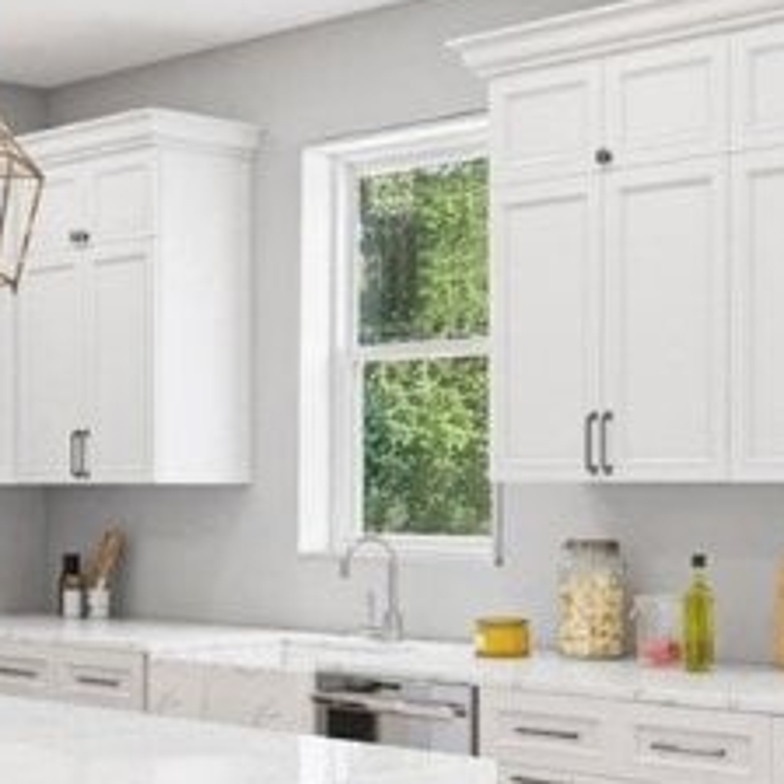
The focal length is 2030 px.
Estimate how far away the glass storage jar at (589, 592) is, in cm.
525.8
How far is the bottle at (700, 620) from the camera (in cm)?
496.9
